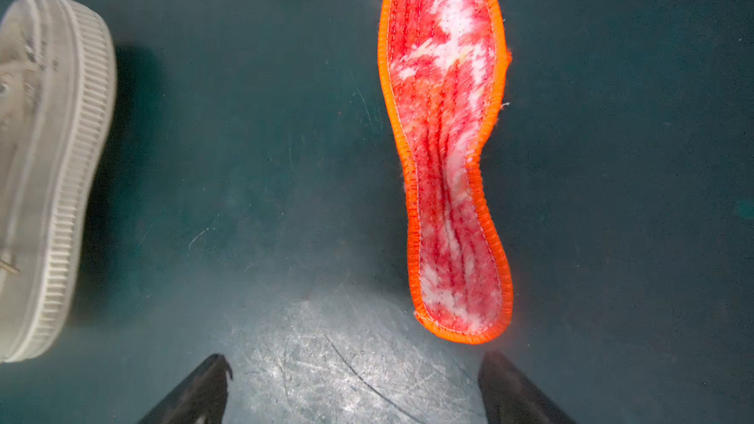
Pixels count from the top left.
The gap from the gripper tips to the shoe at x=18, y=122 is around 0.28 m.
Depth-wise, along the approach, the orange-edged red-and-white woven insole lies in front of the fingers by 0.14 m.
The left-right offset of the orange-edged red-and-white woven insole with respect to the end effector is 0.06 m to the right.
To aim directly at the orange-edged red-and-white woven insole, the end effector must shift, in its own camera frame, up.
